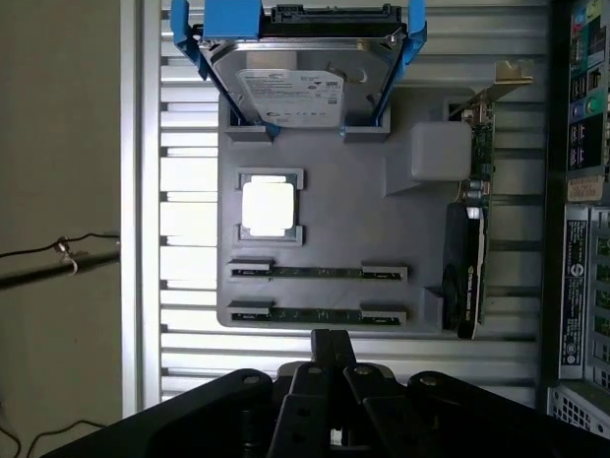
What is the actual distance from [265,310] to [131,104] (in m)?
0.217

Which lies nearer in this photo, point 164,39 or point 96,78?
point 164,39

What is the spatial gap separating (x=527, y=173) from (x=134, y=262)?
35.2 cm

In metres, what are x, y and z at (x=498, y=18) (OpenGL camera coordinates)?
(0.163, 0.177, -0.325)

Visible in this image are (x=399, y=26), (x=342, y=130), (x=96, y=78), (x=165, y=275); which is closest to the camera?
(x=399, y=26)

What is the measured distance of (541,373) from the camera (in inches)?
12.64

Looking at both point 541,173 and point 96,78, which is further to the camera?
point 96,78

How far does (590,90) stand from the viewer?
0.286 m

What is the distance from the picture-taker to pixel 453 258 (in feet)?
0.917

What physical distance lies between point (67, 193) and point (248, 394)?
1381 mm

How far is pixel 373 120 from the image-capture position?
0.985 feet

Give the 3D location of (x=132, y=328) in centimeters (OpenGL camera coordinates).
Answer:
(-15.7, -9.0, -34.7)

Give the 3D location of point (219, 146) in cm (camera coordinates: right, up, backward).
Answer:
(-7.4, 7.1, -33.4)

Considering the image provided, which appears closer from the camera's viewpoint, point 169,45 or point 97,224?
point 169,45

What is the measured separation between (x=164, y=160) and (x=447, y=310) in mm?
267

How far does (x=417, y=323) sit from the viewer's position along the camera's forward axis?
329 mm

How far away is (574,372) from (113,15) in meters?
1.461

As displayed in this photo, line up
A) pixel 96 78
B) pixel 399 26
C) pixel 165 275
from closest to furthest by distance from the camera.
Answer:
pixel 399 26 → pixel 165 275 → pixel 96 78

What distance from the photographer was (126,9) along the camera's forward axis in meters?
0.338

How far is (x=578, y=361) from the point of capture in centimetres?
31.5

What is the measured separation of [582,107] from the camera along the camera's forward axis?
0.965 ft

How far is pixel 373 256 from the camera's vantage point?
1.080 feet

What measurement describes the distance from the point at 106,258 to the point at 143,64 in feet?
1.237
